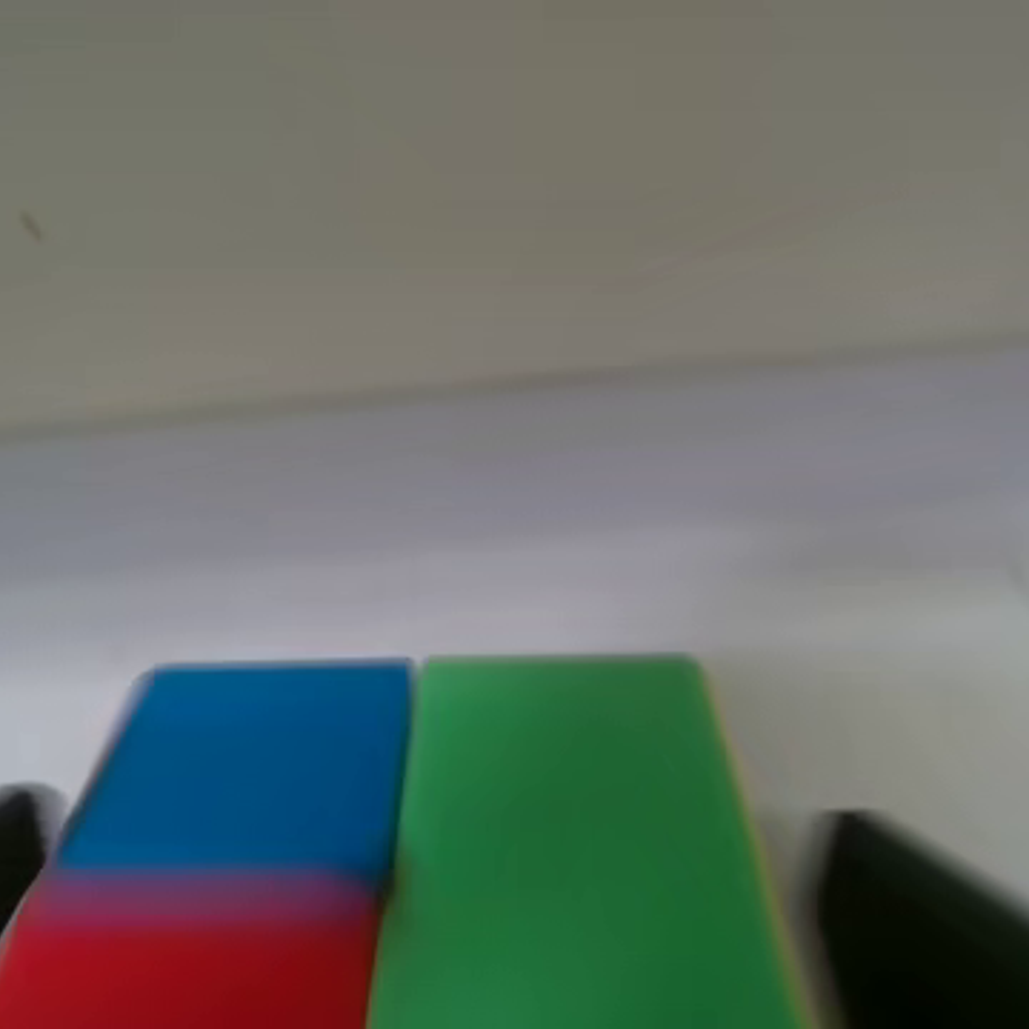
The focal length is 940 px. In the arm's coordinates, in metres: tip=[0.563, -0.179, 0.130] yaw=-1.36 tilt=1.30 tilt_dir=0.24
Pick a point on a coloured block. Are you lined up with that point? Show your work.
Coloured block: pixel (398, 833)
Spot straight below the gripper: (449, 810)
Offset right in the image ≈ -0.003 m
Offset up in the image ≈ -0.013 m
Image right, in the arm's axes = (cos(yaw), sin(yaw)) = (cos(-1.36), sin(-1.36)) = (0.209, -0.978)
Image up, in the arm's axes = (-sin(yaw), cos(yaw)) = (0.978, 0.209)
Move = offset right × image right + offset up × image up = -0.003 × (0.209, -0.978) + (-0.013) × (0.978, 0.209) = (-0.013, 0.000) m
Target = tip + move = (0.563, -0.179) + (-0.013, 0.000) = (0.550, -0.179) m
Distance to move = √((-0.013)² + 0.000²) = 0.013 m
Lined up (within 0.02 m)? 0.013 < 0.02, so yes
